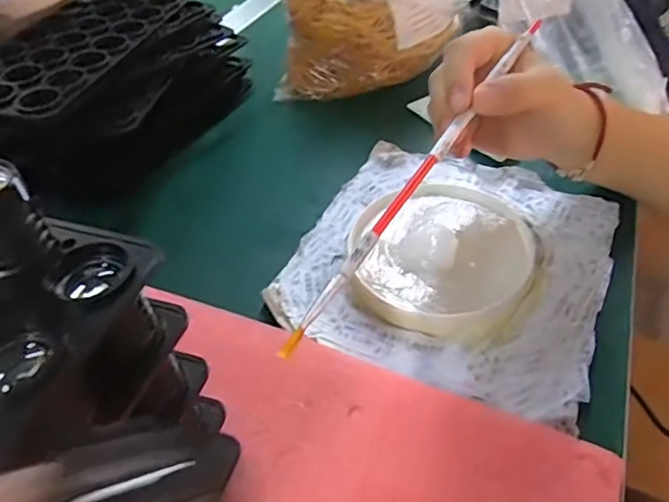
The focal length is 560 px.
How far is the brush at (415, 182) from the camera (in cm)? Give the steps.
Opposite edges: (540, 20), (280, 357)
True size across the line of sight ≈ 20.8 cm
Apparent size = √((540 − 280)² + (357 − 20)²) = 426 px
Depth = focal length × true size / apparent size = 560 × 20.8 / 426 = 27.3 cm
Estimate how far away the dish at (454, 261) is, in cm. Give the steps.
Opposite edges: (347, 249), (538, 249)
True size across the line of sight ≈ 12.7 cm
Apparent size = 538 − 347 = 191 px
Depth = focal length × true size / apparent size = 560 × 12.7 / 191 = 37.2 cm
